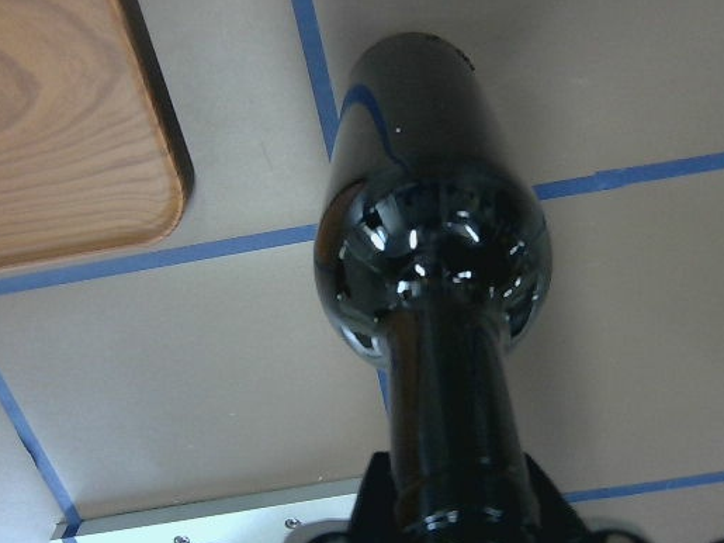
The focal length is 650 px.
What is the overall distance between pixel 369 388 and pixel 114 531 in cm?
23.6

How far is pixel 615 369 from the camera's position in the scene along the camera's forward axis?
17.56 inches

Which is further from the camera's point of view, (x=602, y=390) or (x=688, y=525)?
(x=688, y=525)

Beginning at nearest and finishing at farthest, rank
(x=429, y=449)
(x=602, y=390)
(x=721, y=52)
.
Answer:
(x=429, y=449), (x=721, y=52), (x=602, y=390)

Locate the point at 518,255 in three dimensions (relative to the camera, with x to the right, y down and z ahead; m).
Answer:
(0.044, -0.005, 0.182)

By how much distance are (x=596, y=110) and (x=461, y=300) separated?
24.7cm

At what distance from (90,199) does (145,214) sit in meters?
0.033

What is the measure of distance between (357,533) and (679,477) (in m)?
0.457

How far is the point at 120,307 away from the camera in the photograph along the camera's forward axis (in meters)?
0.438

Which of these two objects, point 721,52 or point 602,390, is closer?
point 721,52

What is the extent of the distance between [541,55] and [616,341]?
20.0cm

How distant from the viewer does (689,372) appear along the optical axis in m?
0.444

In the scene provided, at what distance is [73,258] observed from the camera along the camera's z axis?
0.418m

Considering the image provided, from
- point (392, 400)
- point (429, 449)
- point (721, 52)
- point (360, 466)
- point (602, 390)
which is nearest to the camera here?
point (429, 449)

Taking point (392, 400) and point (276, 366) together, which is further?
point (276, 366)

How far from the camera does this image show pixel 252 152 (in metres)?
0.384

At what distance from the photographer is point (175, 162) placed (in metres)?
0.388

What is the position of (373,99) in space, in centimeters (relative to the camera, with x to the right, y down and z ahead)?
(0.4, -6.8, 25.8)

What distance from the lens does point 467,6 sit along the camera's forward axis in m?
0.343

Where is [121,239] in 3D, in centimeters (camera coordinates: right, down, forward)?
(-14.9, -2.0, 41.5)

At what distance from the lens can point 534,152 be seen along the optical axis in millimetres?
378

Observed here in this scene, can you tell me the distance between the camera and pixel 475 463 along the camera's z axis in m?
0.125

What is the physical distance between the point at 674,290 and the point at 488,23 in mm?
211
